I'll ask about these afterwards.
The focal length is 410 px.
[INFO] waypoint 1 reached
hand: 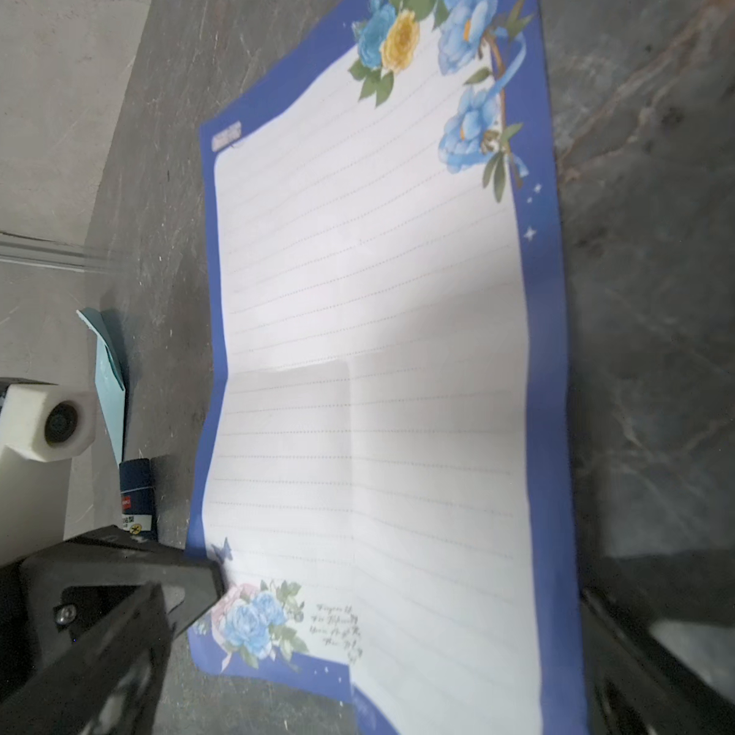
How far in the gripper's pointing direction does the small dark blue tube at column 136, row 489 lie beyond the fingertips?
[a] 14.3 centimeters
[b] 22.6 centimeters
[b] 22.6 centimeters
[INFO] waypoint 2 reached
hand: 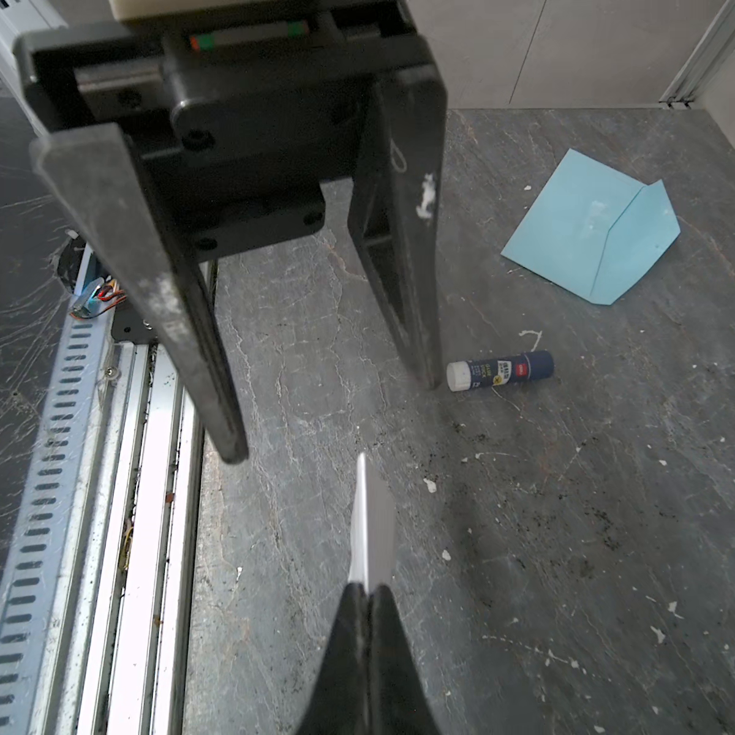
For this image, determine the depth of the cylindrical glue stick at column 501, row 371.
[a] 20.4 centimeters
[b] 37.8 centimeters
[b] 37.8 centimeters
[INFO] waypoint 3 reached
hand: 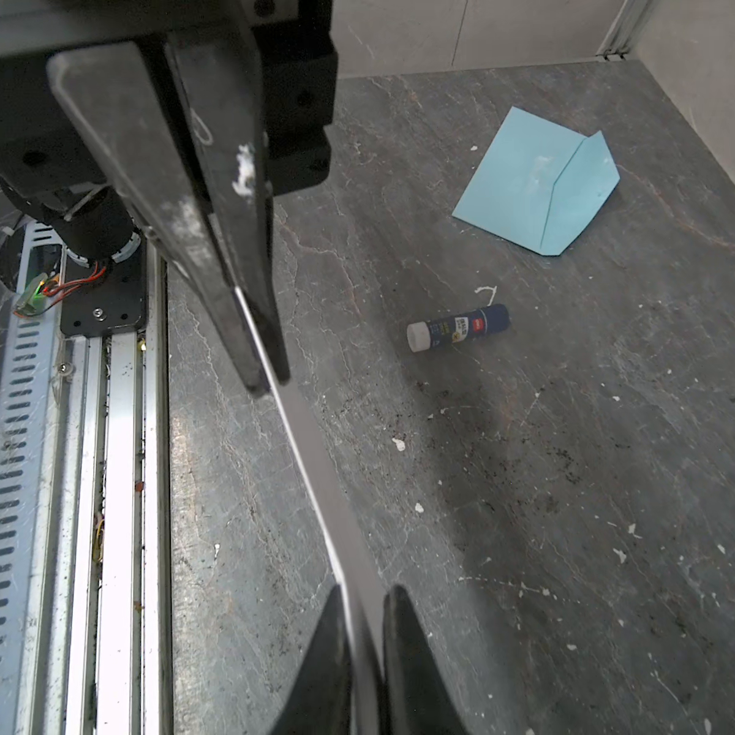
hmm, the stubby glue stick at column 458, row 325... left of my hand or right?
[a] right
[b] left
[a] right
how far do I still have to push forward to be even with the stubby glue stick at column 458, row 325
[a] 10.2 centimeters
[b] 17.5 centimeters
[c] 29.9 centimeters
[c] 29.9 centimeters
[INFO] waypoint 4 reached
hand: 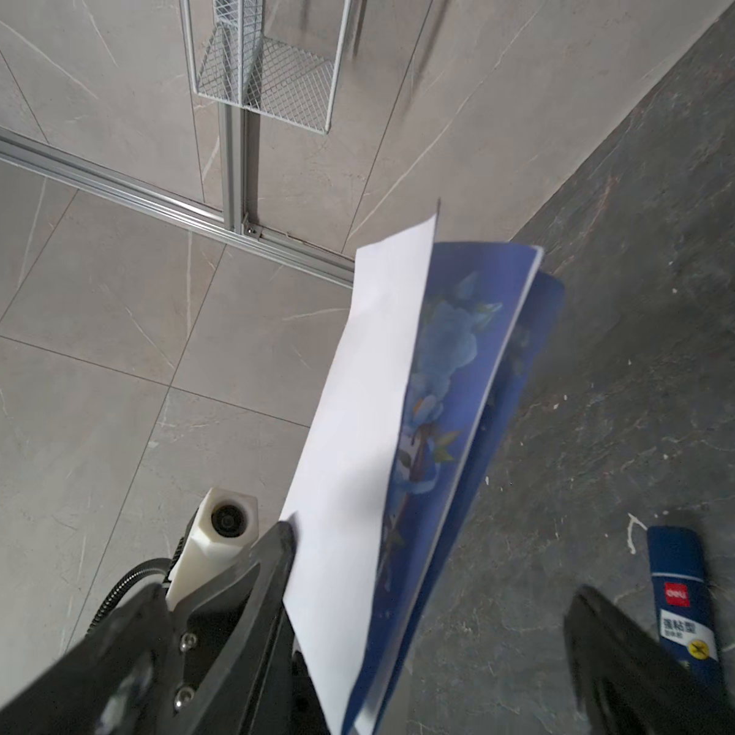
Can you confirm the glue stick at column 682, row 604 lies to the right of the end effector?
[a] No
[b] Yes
[b] Yes
